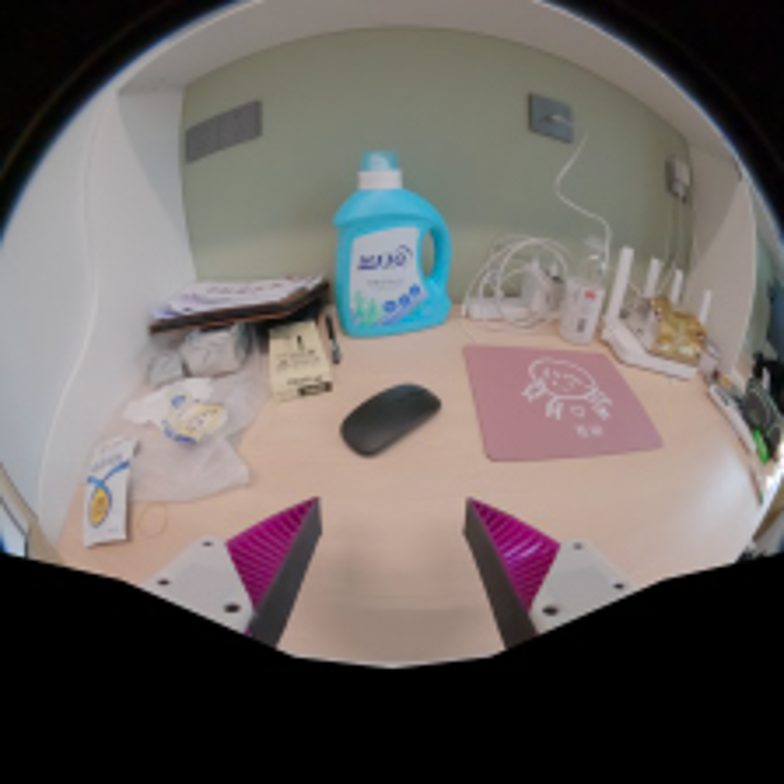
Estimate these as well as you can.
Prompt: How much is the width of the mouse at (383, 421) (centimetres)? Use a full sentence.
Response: The estimated width of the mouse at (383, 421) is 4.7 centimetres.

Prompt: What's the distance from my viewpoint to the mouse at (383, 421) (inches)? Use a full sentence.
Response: The distance from the camera to the mouse at (383, 421) is 11.7 inches.

